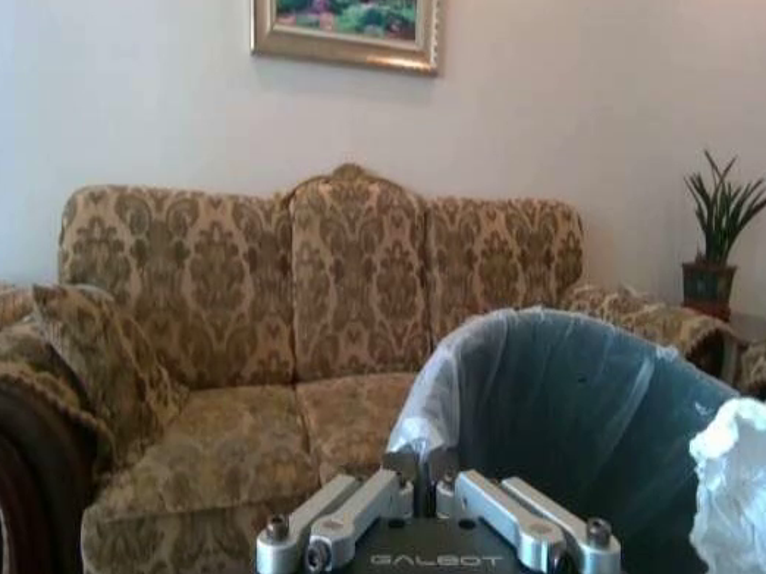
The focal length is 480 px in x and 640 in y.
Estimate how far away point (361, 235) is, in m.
1.82
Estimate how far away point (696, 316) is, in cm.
157.8
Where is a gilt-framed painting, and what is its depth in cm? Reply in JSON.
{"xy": [348, 5], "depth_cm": 199.2}
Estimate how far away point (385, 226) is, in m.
1.85
